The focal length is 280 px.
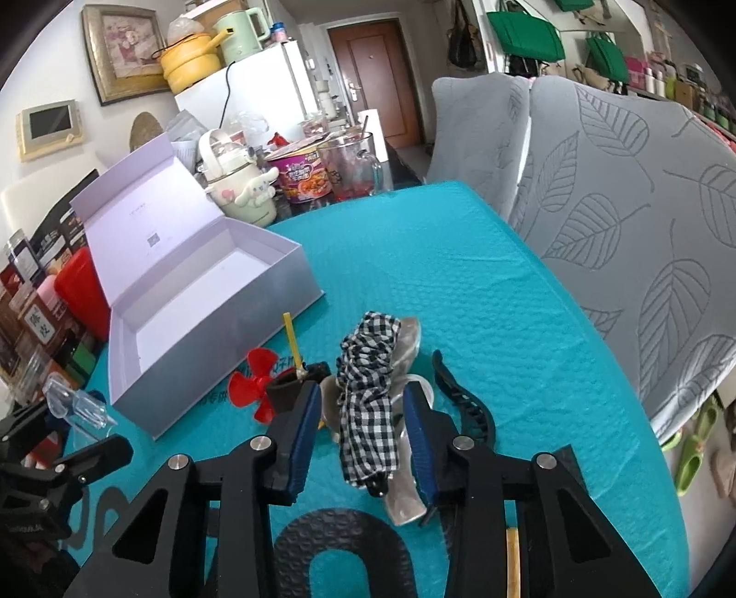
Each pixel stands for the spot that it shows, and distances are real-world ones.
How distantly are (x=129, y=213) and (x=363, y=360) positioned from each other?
1.550 feet

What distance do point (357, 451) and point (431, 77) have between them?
3635 mm

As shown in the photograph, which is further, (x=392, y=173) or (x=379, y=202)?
(x=392, y=173)

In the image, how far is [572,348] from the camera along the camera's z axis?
0.514 feet

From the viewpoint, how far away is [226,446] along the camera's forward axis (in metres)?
0.175

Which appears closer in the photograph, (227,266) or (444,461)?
(444,461)

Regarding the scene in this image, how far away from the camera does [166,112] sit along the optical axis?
27.95 inches

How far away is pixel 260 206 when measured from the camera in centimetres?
40.2

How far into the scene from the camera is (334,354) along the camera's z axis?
215 mm

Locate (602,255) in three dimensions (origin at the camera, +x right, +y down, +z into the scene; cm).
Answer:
(28.7, -7.0, 24.2)

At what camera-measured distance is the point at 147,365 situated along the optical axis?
0.261 meters

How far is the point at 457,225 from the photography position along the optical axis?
0.935 feet

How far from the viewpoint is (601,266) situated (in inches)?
9.59

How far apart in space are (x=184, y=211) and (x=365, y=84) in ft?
12.202

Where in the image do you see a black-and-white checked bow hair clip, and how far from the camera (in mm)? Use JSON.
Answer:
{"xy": [368, 405], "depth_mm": 121}

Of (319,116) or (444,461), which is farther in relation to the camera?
(319,116)

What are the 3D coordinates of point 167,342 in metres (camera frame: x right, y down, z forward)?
(-0.232, 0.034, 0.281)

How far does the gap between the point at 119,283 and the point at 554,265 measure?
2.002 feet
